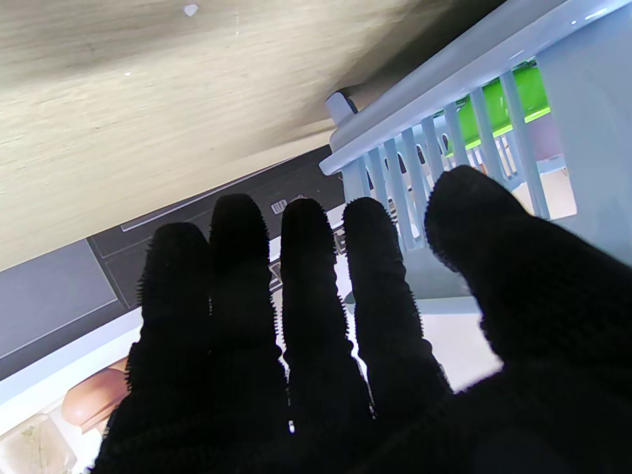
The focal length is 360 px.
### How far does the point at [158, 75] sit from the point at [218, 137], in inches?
5.0 in

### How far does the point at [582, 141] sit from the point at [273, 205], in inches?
17.2 in

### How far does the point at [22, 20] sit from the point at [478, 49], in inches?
8.5 in

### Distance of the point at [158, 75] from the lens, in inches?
6.9 in

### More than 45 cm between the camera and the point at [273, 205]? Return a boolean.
True

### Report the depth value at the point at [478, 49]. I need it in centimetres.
21.0 cm

